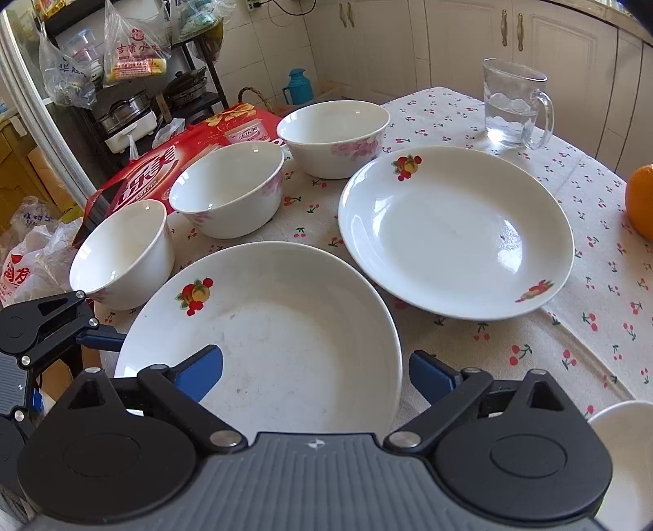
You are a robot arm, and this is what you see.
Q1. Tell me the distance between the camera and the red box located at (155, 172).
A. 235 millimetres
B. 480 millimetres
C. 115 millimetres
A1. B

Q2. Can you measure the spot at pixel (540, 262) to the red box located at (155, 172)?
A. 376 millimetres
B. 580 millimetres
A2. B

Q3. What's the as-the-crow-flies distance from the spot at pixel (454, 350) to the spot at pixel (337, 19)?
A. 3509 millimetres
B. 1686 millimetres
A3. B

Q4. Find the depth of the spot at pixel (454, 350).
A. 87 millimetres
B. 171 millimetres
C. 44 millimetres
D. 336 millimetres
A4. B

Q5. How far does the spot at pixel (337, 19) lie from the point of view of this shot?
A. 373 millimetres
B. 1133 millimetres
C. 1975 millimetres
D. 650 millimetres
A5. B

